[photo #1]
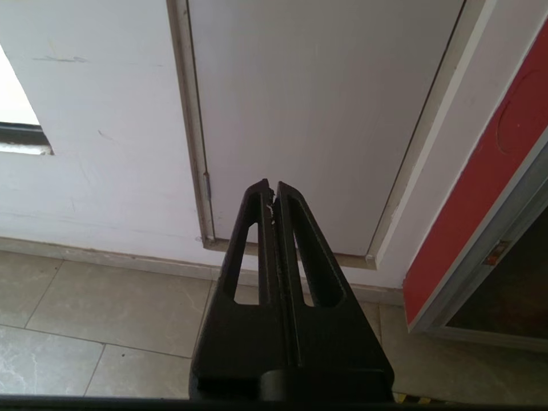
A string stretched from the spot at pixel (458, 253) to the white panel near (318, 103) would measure 446 millimetres.
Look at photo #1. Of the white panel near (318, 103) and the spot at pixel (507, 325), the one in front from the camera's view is the white panel near (318, 103).
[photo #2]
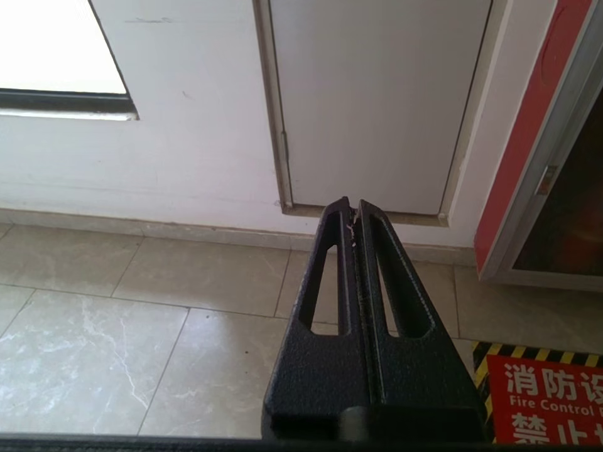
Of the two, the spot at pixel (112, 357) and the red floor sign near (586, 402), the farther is the spot at pixel (112, 357).
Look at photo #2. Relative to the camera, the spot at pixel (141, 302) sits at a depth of 1400 millimetres.
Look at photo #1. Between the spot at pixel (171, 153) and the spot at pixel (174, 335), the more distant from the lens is the spot at pixel (174, 335).
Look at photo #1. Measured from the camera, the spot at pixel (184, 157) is 929 millimetres away.
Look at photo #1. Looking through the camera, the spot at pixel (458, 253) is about 837 millimetres away.
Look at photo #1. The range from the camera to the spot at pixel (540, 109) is 628 millimetres.
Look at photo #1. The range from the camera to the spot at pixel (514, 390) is 1131 millimetres.
